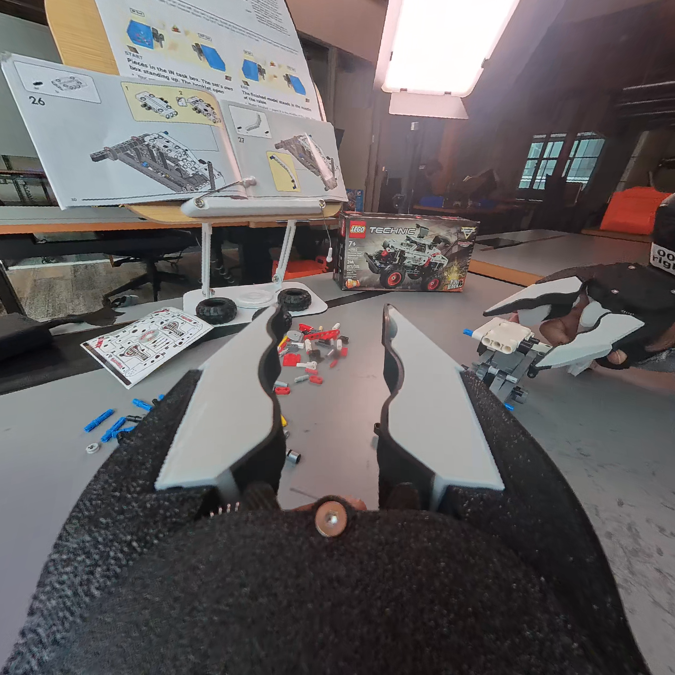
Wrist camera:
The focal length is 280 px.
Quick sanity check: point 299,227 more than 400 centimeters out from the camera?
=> no
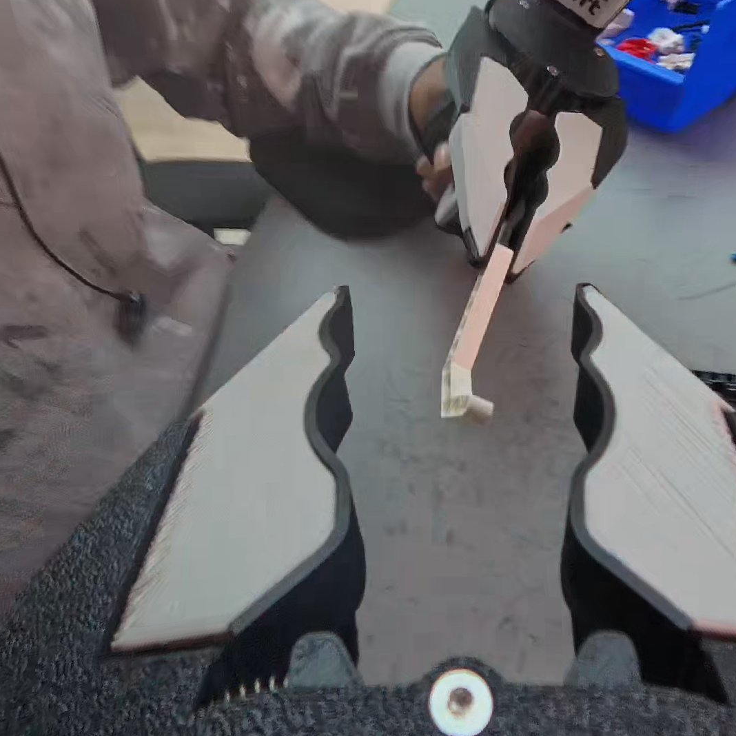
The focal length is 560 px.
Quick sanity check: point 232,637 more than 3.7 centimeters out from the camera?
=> yes
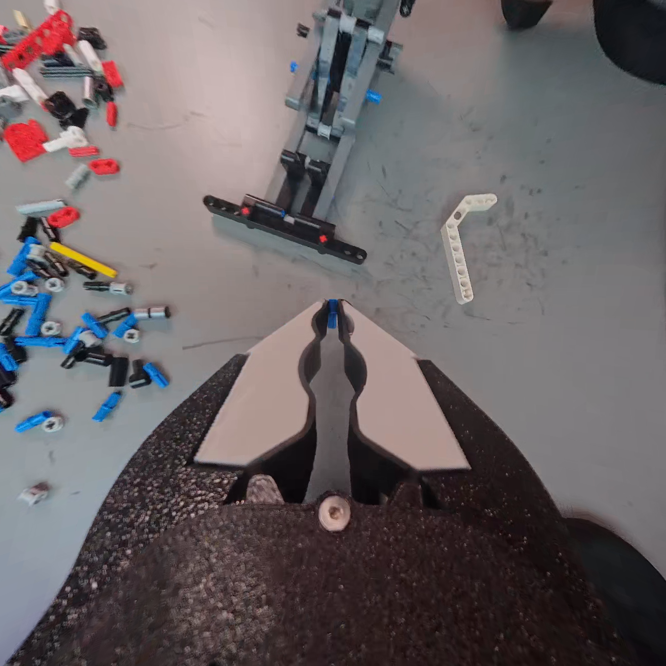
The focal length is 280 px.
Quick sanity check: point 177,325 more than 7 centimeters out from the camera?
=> yes
